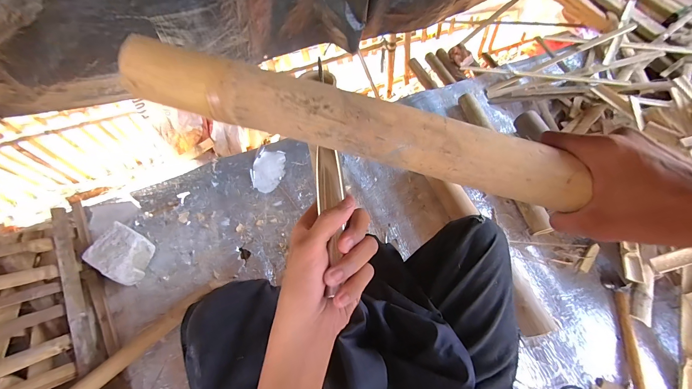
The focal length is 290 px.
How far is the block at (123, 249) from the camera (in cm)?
76.7
